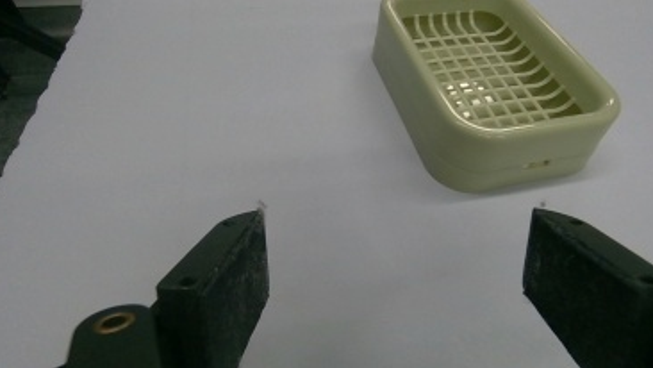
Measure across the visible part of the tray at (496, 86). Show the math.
Real size: about 10.5 cm
Edges: (389, 95), (618, 95)
Size in the image = 618 - 389 = 229 px
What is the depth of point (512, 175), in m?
0.17
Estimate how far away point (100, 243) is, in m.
0.15
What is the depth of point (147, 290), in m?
0.14
